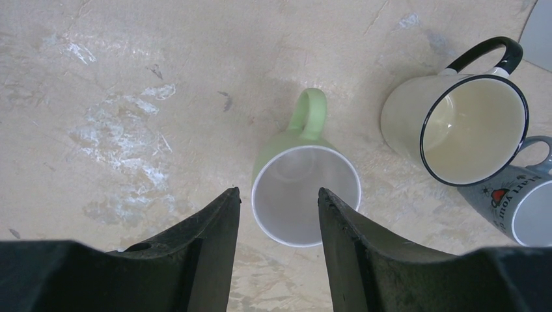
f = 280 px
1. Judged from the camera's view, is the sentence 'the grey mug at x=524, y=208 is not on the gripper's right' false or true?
false
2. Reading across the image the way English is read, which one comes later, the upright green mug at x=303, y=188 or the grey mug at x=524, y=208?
the grey mug
